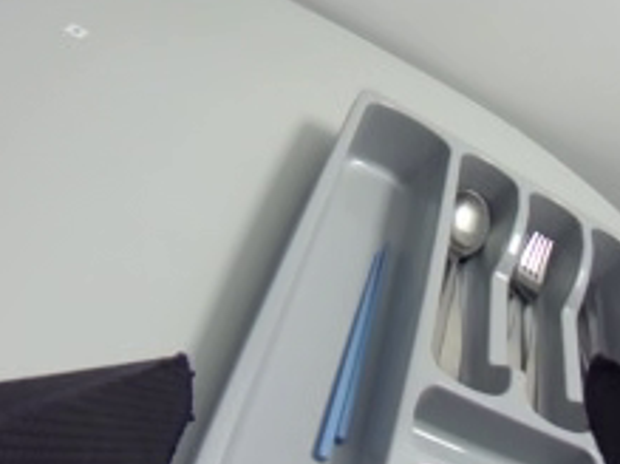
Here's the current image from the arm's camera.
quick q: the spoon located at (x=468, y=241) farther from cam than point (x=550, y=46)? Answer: no
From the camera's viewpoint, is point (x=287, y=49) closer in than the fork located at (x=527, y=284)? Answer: no
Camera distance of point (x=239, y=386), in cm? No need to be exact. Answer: 29
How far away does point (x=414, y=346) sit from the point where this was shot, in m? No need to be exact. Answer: 0.34
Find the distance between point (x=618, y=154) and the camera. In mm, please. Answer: 735
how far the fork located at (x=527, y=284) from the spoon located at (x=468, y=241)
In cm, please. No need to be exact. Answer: 6
